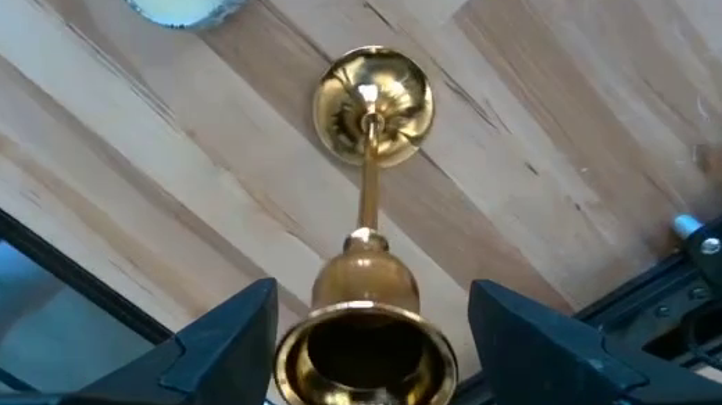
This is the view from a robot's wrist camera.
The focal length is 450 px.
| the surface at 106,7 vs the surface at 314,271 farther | the surface at 314,271 |
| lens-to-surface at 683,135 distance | 257 mm |
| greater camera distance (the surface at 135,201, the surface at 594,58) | the surface at 135,201 |
